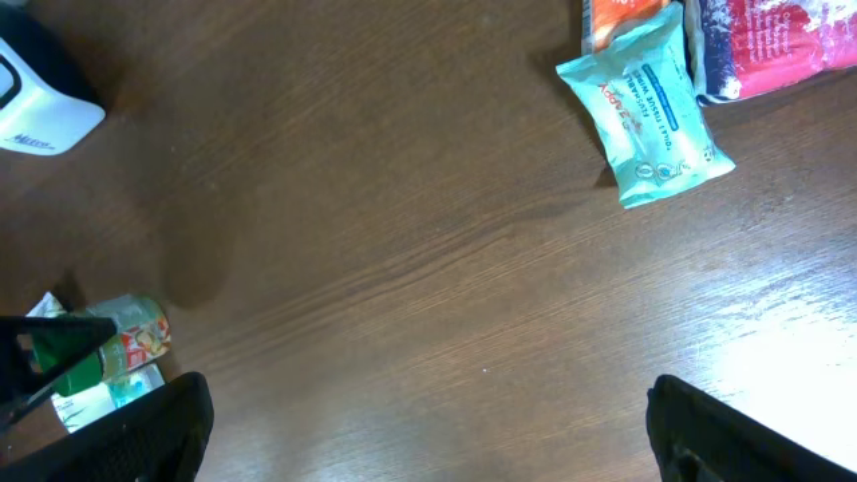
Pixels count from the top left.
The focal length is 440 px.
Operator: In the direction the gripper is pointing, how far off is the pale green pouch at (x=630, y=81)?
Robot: Approximately 23.3 cm.
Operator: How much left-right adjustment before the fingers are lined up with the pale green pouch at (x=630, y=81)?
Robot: Just about 13.4 cm to the right.
